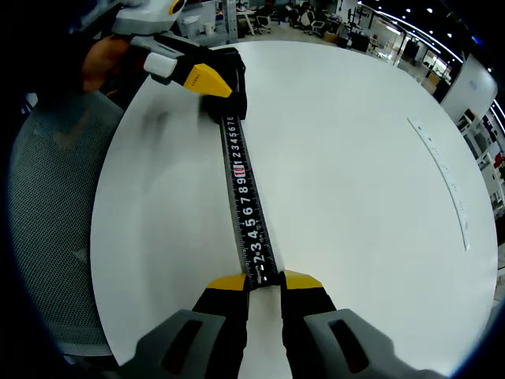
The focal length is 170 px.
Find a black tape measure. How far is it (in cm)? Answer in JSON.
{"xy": [251, 233], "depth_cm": 12.6}
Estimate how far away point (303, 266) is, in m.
0.127
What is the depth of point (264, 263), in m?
0.117
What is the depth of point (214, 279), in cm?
12.3
